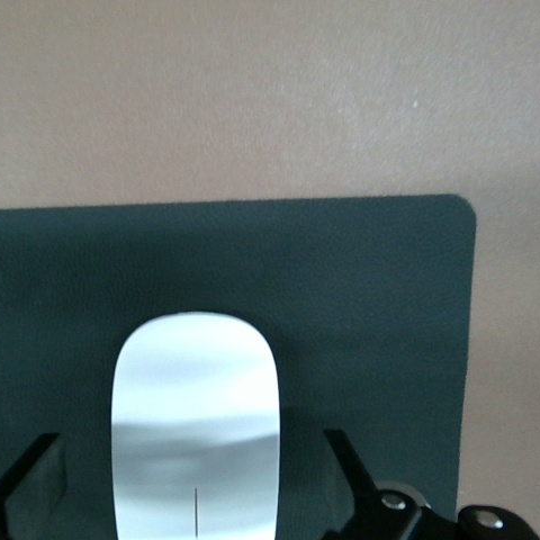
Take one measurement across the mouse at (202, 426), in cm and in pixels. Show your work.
True size ≈ 6.0 cm
Endpoints: (111, 426), (279, 426)
Size in pixels = 279 - 111 = 168 px
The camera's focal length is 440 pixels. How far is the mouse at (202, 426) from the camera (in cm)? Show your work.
Distance from the camera = focal length × true size / size in pixels = 440 × 6.0 / 168 = 15.7 cm
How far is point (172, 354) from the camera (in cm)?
15.3
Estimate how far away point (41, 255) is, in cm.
15.4
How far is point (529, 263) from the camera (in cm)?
15.9
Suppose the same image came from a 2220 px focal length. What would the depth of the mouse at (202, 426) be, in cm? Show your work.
Distance from the camera = focal length × true size / size in pixels = 2220 × 6.0 / 168 = 79.3 cm
